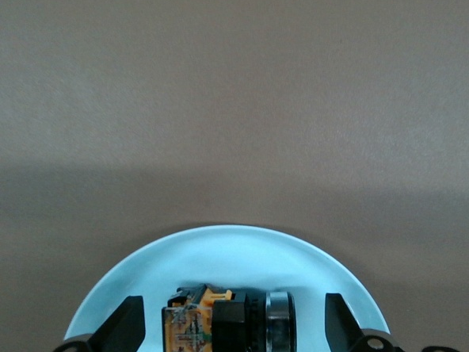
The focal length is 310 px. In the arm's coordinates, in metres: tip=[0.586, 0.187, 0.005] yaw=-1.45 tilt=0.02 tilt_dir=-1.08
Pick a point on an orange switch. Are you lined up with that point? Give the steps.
Orange switch: at (229, 337)
Where the gripper would land: (236, 301)
Error right in the image ≈ -0.003 m
Error up in the image ≈ -0.011 m
Image right, in the arm's axes = (cos(yaw), sin(yaw)) = (cos(-1.45), sin(-1.45)) = (0.121, -0.993)
Image up, in the arm's axes = (-sin(yaw), cos(yaw)) = (0.993, 0.121)
Move = error right × image right + error up × image up = -0.003 × (0.121, -0.993) + (-0.011) × (0.993, 0.121) = (-0.011, 0.002) m
New position = tip + move = (0.586, 0.187) + (-0.011, 0.002) = (0.575, 0.189) m
Distance to move = √((-0.011)² + 0.002²) = 0.011 m
Lined up (within 0.02 m)? 0.011 < 0.02, so yes
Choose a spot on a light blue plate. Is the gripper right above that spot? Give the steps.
Light blue plate: at (237, 254)
Where the gripper would land: (236, 301)
Error right in the image ≈ 0.001 m
Error up in the image ≈ 0.021 m
Image right, in the arm's axes = (cos(yaw), sin(yaw)) = (cos(-1.45), sin(-1.45)) = (0.121, -0.993)
Image up, in the arm's axes = (-sin(yaw), cos(yaw)) = (0.993, 0.121)
Move = error right × image right + error up × image up = 0.001 × (0.121, -0.993) + 0.021 × (0.993, 0.121) = (0.021, 0.002) m
New position = tip + move = (0.586, 0.187) + (0.021, 0.002) = (0.607, 0.189) m
Distance to move = √(0.021² + 0.002²) = 0.021 m
Lined up (within 0.02 m)? 0.021 ≥ 0.02, so no
